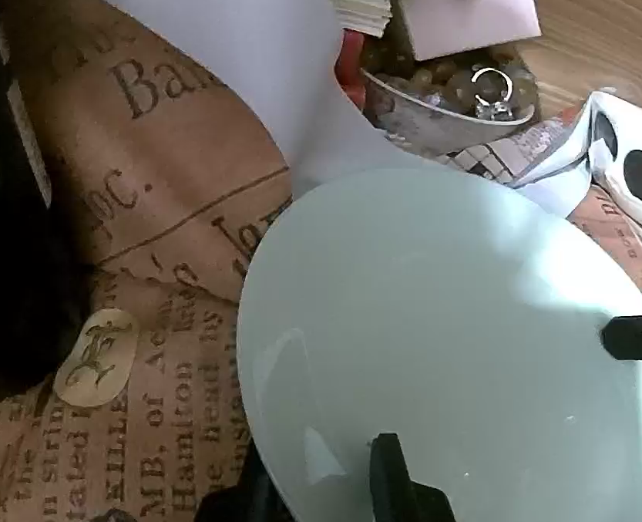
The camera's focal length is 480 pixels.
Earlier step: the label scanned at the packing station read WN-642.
Which is farther from the spot the photo was taken from, the newsprint-patterned brown paper at pixel [5, 464] or the surface at [619, 463]? Tell me briefly.
The surface at [619, 463], by depth.
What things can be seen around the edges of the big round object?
Printed paper, a ring, a glass container of beads, black gripper tips
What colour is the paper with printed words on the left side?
Brown with dark lettering
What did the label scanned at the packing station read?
The label scanned at the packing station read WN-642.
Which is closer to the camera if you compare the surface at [232, 69] and the surface at [559, 287]? Tell me briefly.
The surface at [232, 69], by the look of it.
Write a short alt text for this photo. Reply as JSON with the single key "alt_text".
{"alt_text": "Close view of a smooth, shiny rounded object with black gripper tips near it, on a cluttered wooden surface with printed paper."}
whether the surface at [391, 183] is farther from the viewer than the surface at [47, 42]
(Y/N)
Y
